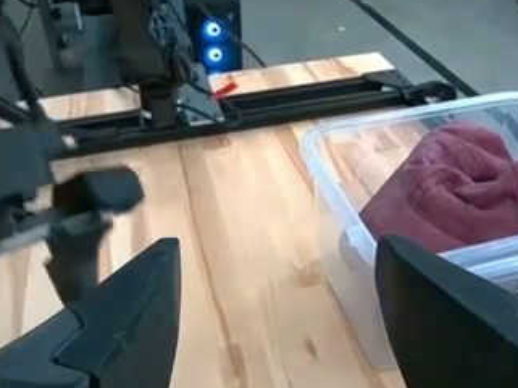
How far is the maroon hat at (462,196) beyond where the jaws currently end, along the gripper axis, in cm?
=> 27.1
State whether the maroon hat at (462,196) appears left or right of the gripper.
=> right
